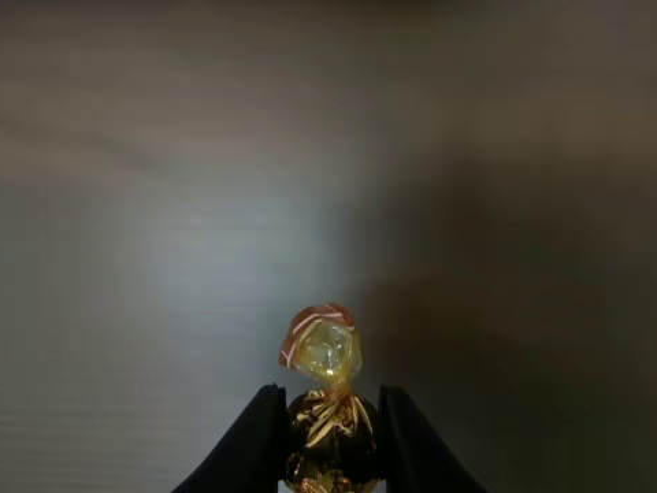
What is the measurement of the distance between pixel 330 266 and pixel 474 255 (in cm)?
5.0

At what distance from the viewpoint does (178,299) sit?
0.528 ft

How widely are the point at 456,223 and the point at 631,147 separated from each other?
6.5 cm

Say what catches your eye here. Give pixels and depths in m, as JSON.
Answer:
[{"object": "gold candy", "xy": [322, 348], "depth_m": 0.092}]

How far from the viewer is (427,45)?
15.5cm

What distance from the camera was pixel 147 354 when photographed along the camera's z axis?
6.37 inches

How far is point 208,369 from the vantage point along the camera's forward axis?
0.524 ft

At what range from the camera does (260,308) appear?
6.24 inches

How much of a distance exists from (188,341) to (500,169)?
4.92 inches

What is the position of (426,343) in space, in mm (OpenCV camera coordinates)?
(34, 33, 154)

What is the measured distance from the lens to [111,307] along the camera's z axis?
0.535 ft

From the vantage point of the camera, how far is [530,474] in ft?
0.493

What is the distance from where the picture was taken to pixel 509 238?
0.499 feet

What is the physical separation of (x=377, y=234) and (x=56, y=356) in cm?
12.4

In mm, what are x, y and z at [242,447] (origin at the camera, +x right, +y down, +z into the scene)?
(-13, 30, 67)
